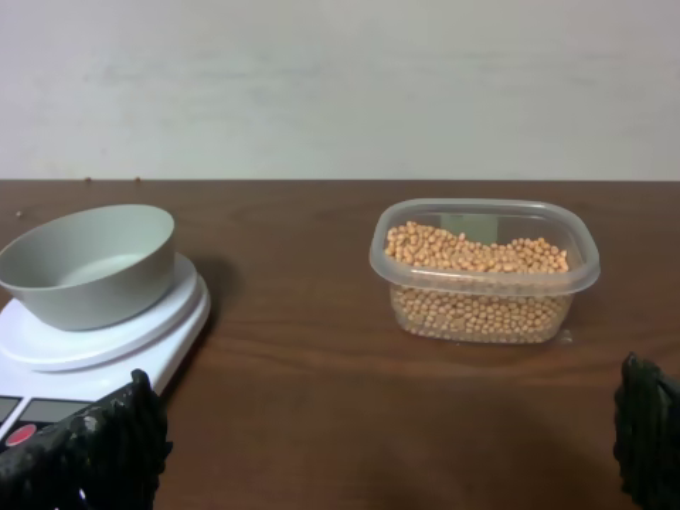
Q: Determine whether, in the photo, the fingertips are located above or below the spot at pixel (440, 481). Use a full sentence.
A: The fingertips appear above the spot at pixel (440, 481) in the photo.
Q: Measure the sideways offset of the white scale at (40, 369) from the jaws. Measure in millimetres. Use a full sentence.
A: Lining my fingers up with the white scale at (40, 369) takes a sideways move of 227 millimetres left.
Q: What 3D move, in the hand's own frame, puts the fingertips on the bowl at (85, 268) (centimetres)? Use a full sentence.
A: The fingertips will meet the bowl at (85, 268) after a gripper-frame move of 24.3 centimetres left, 9.7 centimetres down and 26.3 centimetres forward.
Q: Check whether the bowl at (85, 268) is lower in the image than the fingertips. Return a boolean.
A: False.
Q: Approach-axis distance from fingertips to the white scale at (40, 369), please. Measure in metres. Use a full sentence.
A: Ignoring sideways offset, the white scale at (40, 369) is ahead of the fingertips along the approach axis by 0.170 metres.
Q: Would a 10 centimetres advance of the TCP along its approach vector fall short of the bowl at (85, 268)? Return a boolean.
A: True
